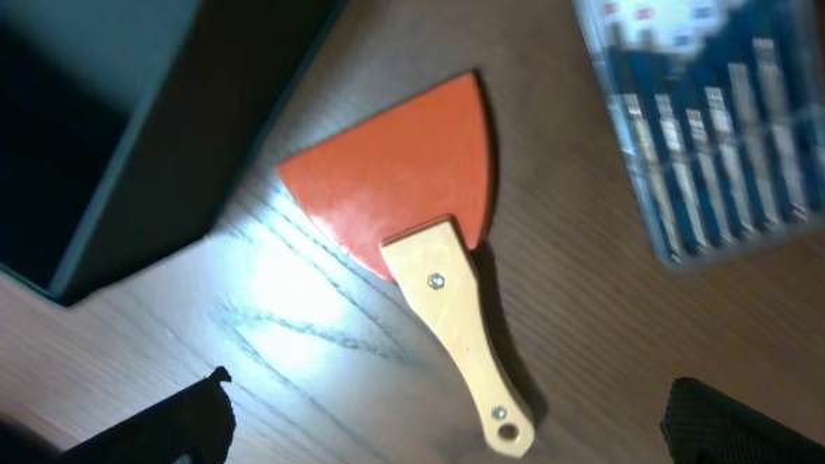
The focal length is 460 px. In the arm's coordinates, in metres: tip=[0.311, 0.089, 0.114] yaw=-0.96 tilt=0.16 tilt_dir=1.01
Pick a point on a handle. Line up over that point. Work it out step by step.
Handle: at (427, 260)
Where the gripper would land: (460, 258)
Offset right in the picture ≈ -0.015 m
Offset up in the picture ≈ 0.000 m
Picture right, in the arm's axes = (cos(yaw), sin(yaw)) = (cos(-0.96), sin(-0.96)) = (0.574, -0.819)
Picture up, in the arm's axes = (-sin(yaw), cos(yaw)) = (0.819, 0.574)
Move = offset right · picture right + offset up · picture up = -0.015 · (0.574, -0.819) + 0.000 · (0.819, 0.574) = (-0.009, 0.012) m
Target = tip + move = (0.311, 0.089) + (-0.009, 0.012) = (0.302, 0.101) m
Length of the move = √((-0.009)² + 0.012²) = 0.015 m
Lined up to begin with (within 0.02 m)? 0.015 < 0.02, so yes
